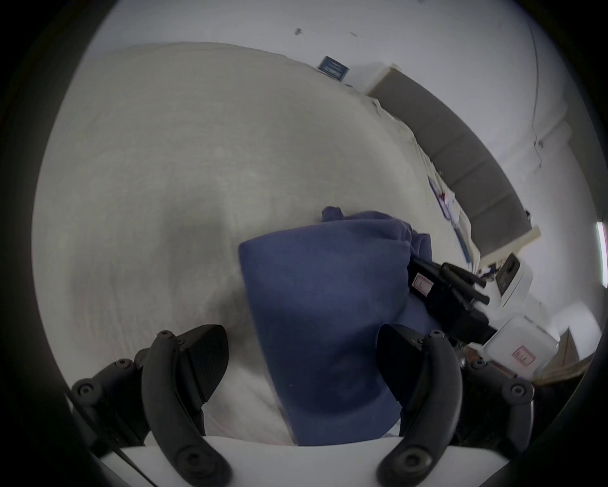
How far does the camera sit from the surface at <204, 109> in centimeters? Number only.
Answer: 14.7
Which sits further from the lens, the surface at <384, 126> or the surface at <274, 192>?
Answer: surface at <384, 126>
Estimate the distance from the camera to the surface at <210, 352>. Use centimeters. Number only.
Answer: 7.3
